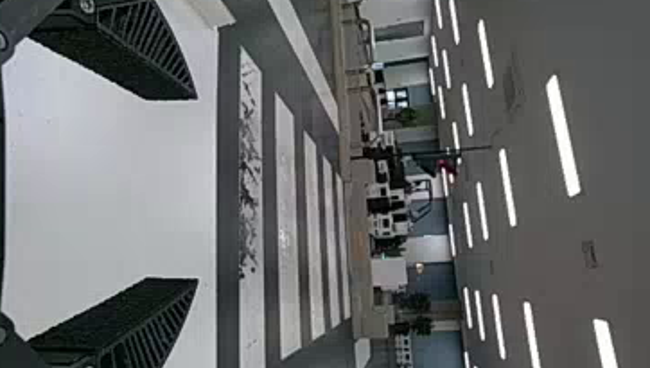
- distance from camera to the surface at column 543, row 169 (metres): 4.64
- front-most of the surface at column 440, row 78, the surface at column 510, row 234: surface at column 510, row 234
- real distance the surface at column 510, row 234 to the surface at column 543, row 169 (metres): 1.98
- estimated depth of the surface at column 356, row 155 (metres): 7.13
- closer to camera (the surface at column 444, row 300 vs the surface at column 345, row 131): surface at column 345, row 131
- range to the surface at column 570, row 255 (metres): 4.05
